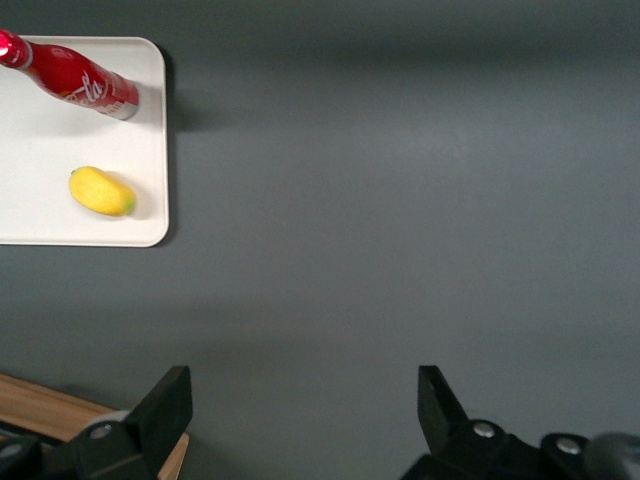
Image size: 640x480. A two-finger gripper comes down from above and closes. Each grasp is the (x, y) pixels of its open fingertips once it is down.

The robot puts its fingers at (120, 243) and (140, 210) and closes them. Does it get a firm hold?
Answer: No

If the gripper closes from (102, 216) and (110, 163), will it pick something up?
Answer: Yes

